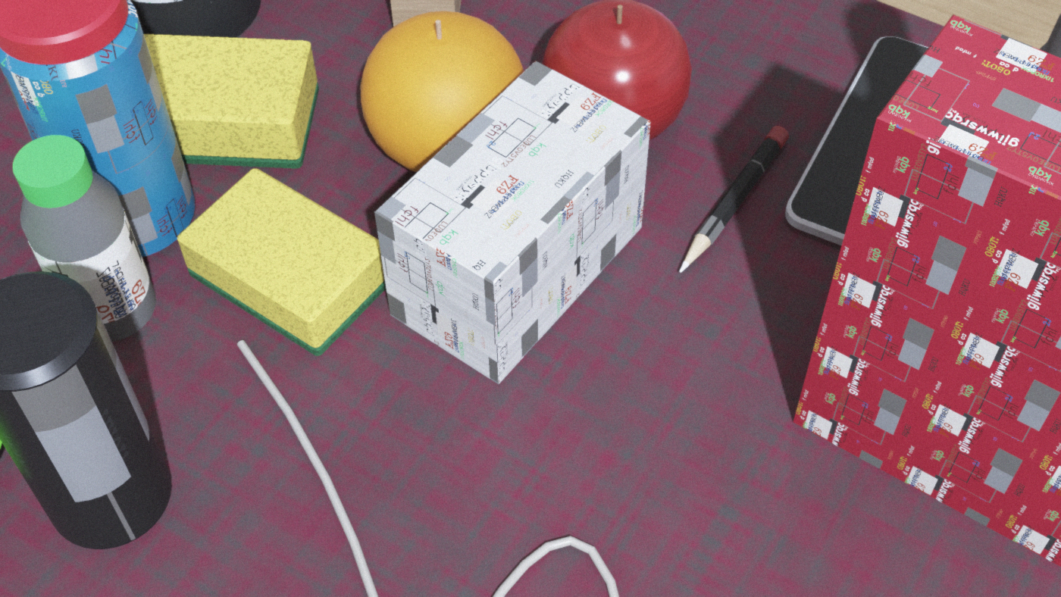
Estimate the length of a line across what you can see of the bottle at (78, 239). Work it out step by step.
True size ~ 4.3 cm
Endpoints: (36, 259), (125, 217)
Size in pixels = sqrt((125 - 36)**2 + (259 - 217)**2) = 98 px
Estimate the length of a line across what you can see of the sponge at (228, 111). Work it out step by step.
True size ~ 6.7 cm
Endpoints: (226, 165), (232, 38)
Size in pixels = sqrt((232 - 226)**2 + (165 - 38)**2) = 127 px
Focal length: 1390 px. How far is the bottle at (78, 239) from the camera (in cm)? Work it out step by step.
Depth = focal length * true size / size in pixels = 1390 * 4.3 / 98 = 61.0 cm
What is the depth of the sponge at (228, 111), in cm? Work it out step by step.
Depth = focal length * true size / size in pixels = 1390 * 6.7 / 127 = 73.3 cm
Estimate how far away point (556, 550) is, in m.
0.595
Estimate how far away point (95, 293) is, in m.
0.631
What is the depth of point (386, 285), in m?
0.649
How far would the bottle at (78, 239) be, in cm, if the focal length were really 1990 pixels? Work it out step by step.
Depth = focal length * true size / size in pixels = 1990 * 4.3 / 98 = 87.3 cm
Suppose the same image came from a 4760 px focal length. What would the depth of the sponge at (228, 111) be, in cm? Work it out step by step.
Depth = focal length * true size / size in pixels = 4760 * 6.7 / 127 = 251.1 cm
